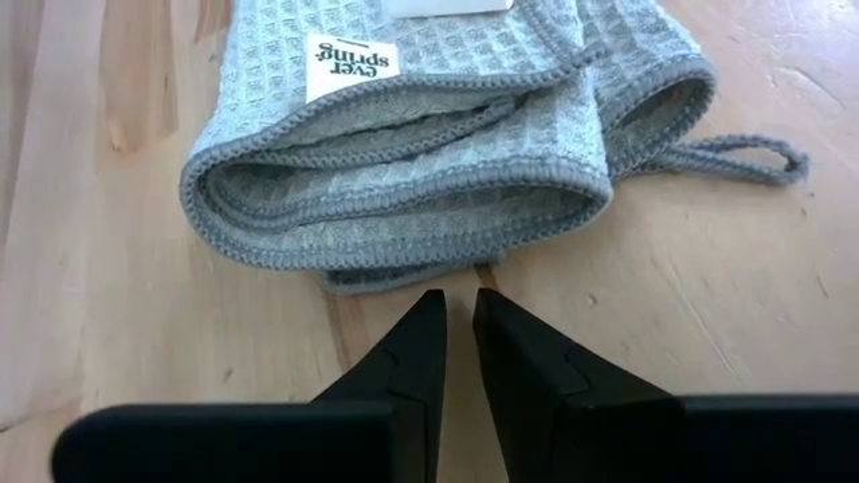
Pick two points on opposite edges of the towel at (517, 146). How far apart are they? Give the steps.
Physical size ≈ 13.3 cm
Edges: (195, 146), (789, 146)
Apparent size = 789 - 195 = 594 px
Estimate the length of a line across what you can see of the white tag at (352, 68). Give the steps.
Physical size ≈ 2.1 cm
Edges: (306, 68), (399, 68)
Apparent size = 399 - 306 = 93 px
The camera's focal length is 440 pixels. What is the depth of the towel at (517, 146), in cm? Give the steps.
Distance = focal length × physical size / apparent size = 440 × 13.3 / 594 = 9.9 cm
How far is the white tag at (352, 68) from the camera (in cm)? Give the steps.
Distance = focal length × physical size / apparent size = 440 × 2.1 / 93 = 9.9 cm
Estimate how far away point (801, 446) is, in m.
0.04
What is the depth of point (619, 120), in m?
0.10
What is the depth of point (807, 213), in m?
0.10
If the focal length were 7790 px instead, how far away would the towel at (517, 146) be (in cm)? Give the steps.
Distance = focal length × physical size / apparent size = 7790 × 13.3 / 594 = 174.4 cm
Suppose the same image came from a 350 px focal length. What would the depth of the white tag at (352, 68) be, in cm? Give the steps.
Distance = focal length × physical size / apparent size = 350 × 2.1 / 93 = 7.9 cm
